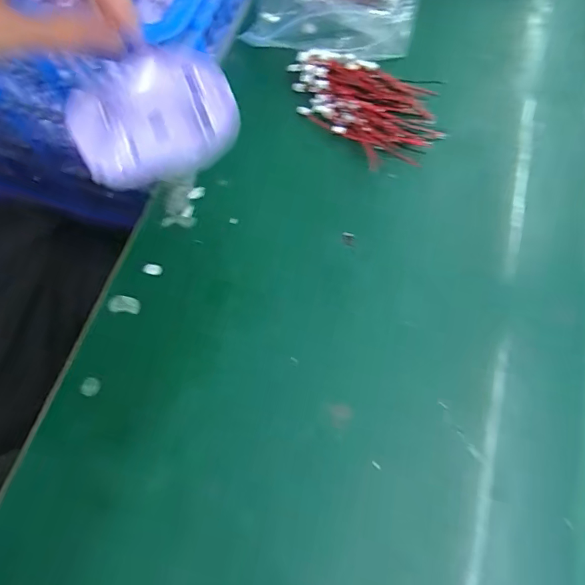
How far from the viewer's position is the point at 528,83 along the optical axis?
1.177 feet

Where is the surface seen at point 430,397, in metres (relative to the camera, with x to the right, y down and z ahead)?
(0.080, 0.057, 0.303)

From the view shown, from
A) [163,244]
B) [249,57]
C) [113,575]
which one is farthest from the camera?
[249,57]

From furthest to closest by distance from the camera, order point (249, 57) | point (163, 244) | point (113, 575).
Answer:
point (249, 57) → point (163, 244) → point (113, 575)

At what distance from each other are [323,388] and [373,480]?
0.054 m

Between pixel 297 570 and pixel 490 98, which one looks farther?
pixel 490 98

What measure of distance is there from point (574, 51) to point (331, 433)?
1.132 feet

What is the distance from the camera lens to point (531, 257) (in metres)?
0.326

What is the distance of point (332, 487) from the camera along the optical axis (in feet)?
0.976

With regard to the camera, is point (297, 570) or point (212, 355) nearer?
point (297, 570)

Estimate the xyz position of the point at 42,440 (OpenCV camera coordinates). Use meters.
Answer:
(-0.143, 0.081, 0.304)

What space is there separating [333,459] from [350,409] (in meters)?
0.028

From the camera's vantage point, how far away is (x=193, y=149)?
29.1 centimetres

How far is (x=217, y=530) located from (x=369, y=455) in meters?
0.091

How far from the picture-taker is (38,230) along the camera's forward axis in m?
0.465

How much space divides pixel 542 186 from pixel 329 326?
18.2 cm

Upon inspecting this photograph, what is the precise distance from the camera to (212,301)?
33.1cm

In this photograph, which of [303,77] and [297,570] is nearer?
[297,570]

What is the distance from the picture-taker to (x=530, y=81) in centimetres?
36.0

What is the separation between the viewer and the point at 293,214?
1.147ft

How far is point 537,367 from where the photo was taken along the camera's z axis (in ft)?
1.021

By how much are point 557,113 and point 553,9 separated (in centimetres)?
11.6

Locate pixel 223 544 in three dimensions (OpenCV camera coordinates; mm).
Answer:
(-37, 129, 293)
